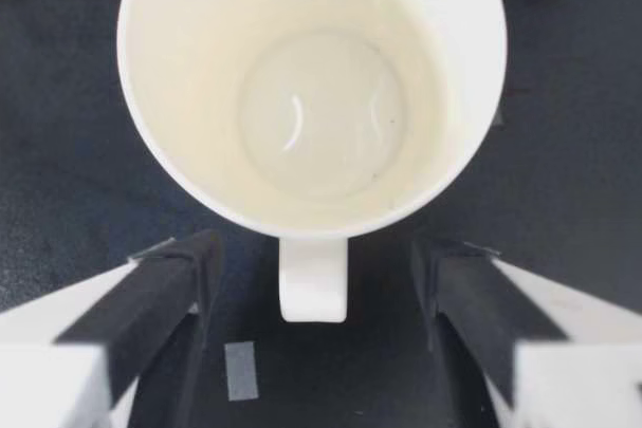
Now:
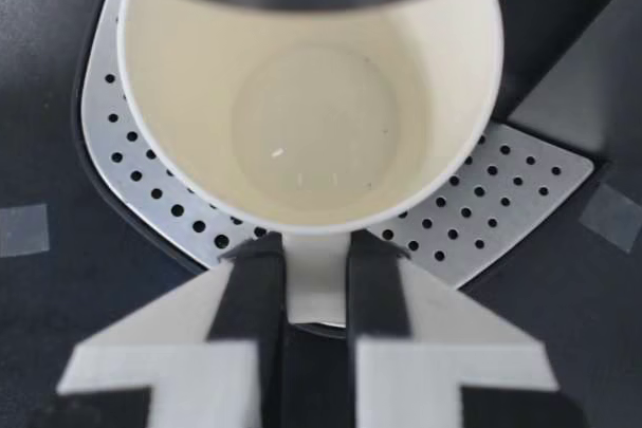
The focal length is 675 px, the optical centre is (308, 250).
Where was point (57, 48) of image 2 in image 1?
out of view
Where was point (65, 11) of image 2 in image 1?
out of view
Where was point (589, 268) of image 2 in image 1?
out of view
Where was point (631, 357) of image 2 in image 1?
out of view
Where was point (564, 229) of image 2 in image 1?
out of view
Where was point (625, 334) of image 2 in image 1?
out of view
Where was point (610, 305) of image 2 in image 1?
out of view
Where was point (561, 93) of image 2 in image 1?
out of view
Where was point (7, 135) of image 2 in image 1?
out of view
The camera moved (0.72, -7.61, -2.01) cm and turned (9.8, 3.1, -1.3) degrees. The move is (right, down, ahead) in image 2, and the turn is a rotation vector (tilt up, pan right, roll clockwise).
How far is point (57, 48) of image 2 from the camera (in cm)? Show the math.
Match in image 1: out of view, so can't triangulate
Depth by eye ≈ 26.8 cm
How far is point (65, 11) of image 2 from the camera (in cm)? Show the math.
Match in image 1: out of view, so can't triangulate
Depth by eye ≈ 27.0 cm
